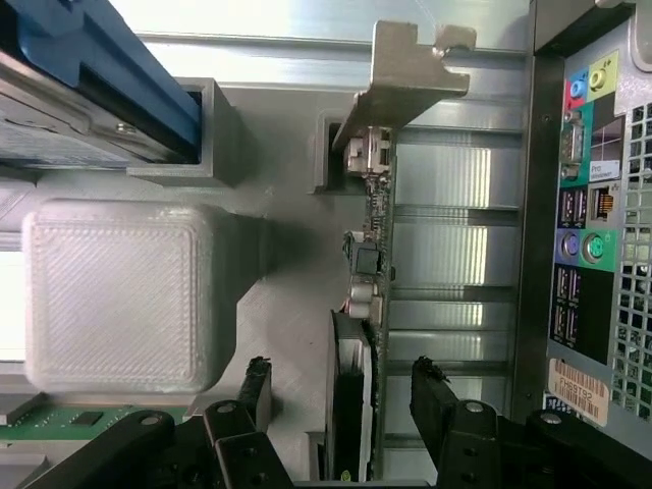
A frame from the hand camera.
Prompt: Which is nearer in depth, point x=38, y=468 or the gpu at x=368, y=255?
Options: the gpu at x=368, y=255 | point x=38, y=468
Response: the gpu at x=368, y=255

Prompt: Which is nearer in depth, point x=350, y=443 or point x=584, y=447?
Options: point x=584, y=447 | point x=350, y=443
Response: point x=584, y=447

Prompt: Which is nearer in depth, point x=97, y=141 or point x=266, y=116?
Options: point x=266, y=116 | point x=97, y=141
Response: point x=97, y=141

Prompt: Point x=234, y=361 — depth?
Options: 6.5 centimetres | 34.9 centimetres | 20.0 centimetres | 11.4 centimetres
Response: 20.0 centimetres

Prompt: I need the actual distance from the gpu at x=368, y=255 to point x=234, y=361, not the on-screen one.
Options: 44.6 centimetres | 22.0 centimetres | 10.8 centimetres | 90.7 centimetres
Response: 10.8 centimetres

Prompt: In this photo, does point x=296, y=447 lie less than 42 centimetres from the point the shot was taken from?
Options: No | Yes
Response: Yes

